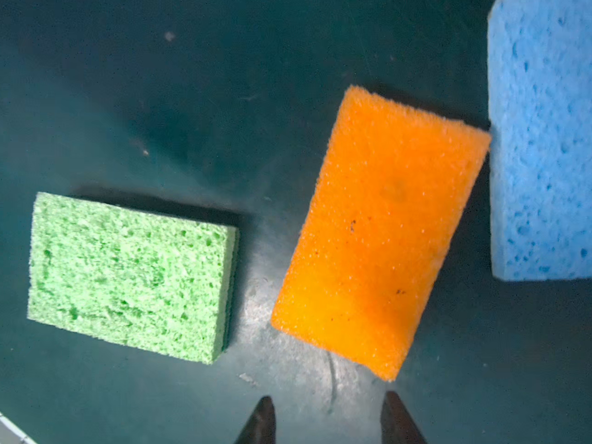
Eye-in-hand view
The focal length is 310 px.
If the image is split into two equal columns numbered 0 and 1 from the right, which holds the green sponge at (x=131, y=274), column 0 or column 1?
column 1
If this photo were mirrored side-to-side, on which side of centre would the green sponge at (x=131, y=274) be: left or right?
right
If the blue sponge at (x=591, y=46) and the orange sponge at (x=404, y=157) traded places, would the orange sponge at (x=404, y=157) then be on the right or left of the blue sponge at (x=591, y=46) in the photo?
right
